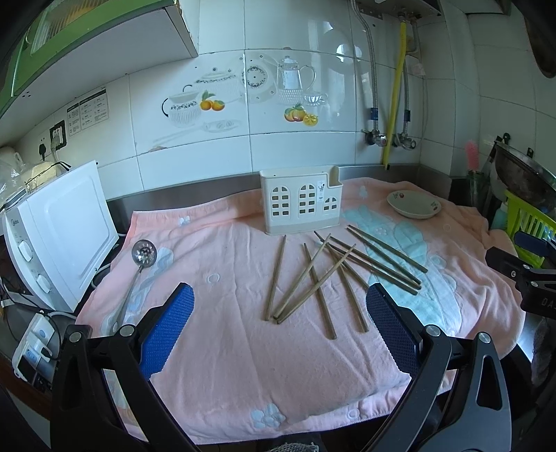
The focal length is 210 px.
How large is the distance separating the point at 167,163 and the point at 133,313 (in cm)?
40.0

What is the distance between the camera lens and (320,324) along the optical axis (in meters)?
0.283

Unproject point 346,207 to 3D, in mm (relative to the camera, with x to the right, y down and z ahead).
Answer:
(200, -54, 630)

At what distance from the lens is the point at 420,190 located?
2.097 feet

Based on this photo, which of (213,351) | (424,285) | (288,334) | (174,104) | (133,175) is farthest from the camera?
(133,175)

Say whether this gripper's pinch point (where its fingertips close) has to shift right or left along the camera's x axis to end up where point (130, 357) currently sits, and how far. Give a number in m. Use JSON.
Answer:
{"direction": "left", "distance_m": 0.051}

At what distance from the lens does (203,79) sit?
43.6 centimetres

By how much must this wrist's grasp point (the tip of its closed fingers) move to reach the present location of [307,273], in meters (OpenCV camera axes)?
(0.050, 0.054, 0.254)

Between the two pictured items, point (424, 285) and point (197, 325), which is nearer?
point (197, 325)

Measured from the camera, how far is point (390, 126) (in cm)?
58.5

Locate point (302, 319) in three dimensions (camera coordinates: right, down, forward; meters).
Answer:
(0.033, 0.140, 0.293)

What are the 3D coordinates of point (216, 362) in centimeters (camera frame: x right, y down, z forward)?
(-8.4, 18.0, 23.0)

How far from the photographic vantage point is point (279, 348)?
251 millimetres

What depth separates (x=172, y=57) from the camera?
0.357m

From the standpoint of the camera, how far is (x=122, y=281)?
1.139ft

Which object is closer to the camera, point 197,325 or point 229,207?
point 197,325

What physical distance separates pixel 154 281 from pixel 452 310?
21.76 inches

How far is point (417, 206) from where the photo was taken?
586mm

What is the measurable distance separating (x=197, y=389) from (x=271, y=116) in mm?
603

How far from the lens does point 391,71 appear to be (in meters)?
0.513

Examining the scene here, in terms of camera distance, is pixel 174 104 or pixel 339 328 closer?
pixel 339 328

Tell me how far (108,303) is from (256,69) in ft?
2.110

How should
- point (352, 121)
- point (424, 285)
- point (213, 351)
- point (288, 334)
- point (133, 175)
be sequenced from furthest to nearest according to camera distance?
point (352, 121) > point (133, 175) > point (424, 285) > point (288, 334) > point (213, 351)

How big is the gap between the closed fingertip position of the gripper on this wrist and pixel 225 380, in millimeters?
188

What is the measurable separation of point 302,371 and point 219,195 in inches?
18.87

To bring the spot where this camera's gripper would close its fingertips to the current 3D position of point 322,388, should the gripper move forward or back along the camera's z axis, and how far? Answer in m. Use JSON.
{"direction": "forward", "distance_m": 0.064}

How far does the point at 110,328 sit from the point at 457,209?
0.894 meters
